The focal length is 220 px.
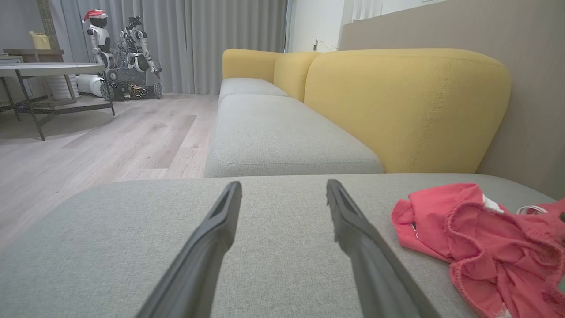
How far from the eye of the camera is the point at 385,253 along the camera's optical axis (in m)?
0.066

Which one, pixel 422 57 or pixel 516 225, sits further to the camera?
pixel 422 57

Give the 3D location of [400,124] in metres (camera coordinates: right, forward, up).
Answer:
(0.380, 0.692, 0.142)

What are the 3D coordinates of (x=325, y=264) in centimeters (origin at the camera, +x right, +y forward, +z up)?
(5.1, 25.6, -11.5)

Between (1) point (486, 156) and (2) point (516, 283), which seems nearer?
(2) point (516, 283)

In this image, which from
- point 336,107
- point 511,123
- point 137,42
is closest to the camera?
point 511,123

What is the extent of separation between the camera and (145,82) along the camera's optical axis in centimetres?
285.2

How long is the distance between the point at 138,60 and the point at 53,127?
1.551 metres

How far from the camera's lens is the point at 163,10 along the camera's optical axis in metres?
2.946

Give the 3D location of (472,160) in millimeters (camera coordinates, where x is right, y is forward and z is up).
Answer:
(630, 696, 25)

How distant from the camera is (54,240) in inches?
10.49

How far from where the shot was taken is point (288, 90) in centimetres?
198.8

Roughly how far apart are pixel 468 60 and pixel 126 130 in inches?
82.49

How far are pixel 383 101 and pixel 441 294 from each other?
0.686m

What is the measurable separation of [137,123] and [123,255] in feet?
6.658

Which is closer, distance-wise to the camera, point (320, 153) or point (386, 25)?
point (320, 153)

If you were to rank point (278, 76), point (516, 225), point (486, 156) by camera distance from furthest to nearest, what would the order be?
point (278, 76)
point (486, 156)
point (516, 225)

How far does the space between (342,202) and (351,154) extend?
633 millimetres

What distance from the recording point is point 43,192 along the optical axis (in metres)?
0.921

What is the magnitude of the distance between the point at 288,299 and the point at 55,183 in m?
1.349

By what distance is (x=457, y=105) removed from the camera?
58.8cm

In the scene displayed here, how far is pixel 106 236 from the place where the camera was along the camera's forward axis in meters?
0.276

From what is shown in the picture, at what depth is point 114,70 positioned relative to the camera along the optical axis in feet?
8.491
